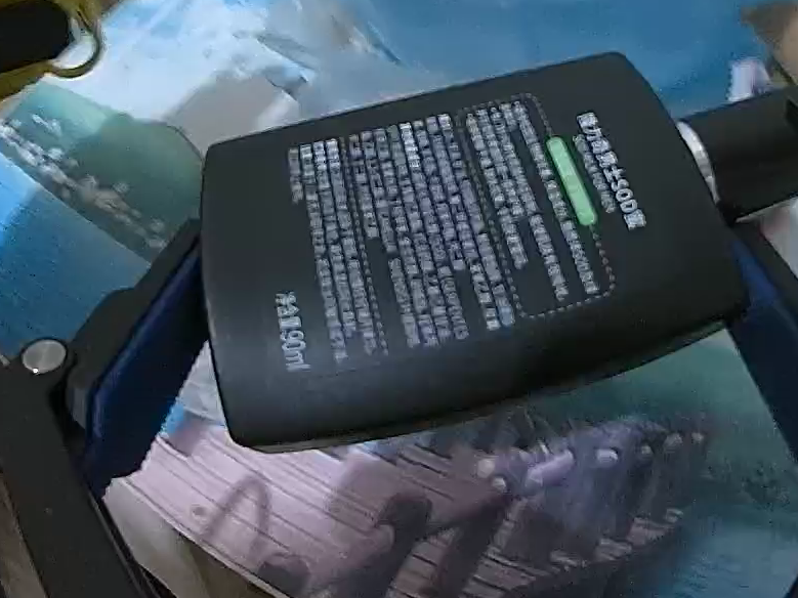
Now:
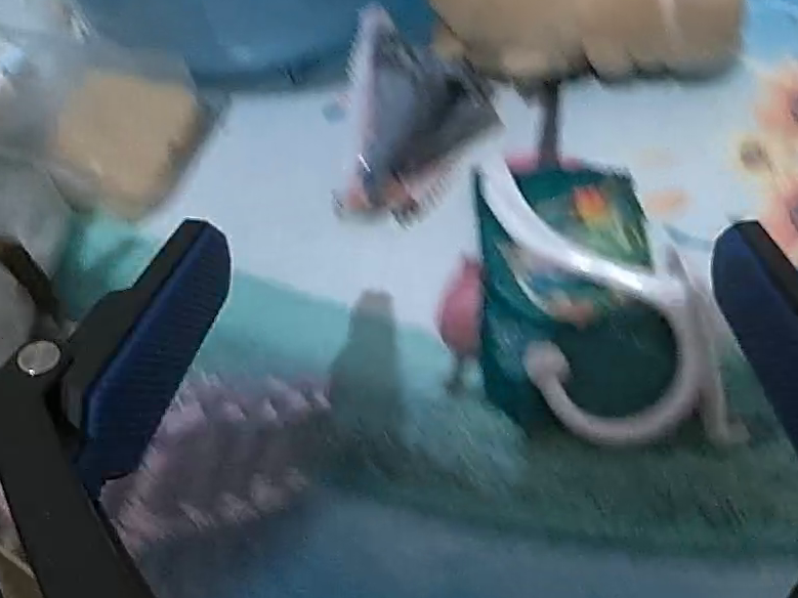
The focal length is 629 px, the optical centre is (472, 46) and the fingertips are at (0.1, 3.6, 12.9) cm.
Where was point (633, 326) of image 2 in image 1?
out of view
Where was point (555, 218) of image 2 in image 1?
out of view
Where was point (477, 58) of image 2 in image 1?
out of view
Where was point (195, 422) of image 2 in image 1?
[566, 472]
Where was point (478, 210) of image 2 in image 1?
out of view
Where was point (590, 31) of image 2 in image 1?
out of view
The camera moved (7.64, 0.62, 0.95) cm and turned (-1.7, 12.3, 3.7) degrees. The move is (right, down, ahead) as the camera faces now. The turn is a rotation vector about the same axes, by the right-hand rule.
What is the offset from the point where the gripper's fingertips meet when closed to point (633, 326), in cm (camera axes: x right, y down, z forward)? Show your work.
Match in image 1: out of view, so can't triangulate
Depth by eye ≈ 14.6 cm
Right of the camera ≈ 4.1 cm
Down from the camera ≈ 7.2 cm
Offset = (right, down, depth) - fingertips = (4.1, 7.2, 14.6) - (0.1, 3.6, 12.9) = (4.0, 3.6, 1.7) cm
Between the fingers? no
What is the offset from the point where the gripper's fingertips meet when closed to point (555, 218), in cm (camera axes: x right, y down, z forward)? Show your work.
Match in image 1: out of view, so can't triangulate
Depth by eye ≈ 17.1 cm
Right of the camera = (x - centre x) × depth / focal length = (555 - 472) × 17.1 / 629 = 2.3 cm
Down from the camera = (y - centre y) × depth / focal length = (218 - 46) × 17.1 / 629 = 4.7 cm
Offset = (right, down, depth) - fingertips = (2.3, 4.7, 17.1) - (0.1, 3.6, 12.9) = (2.2, 1.1, 4.2) cm
Between the fingers? no
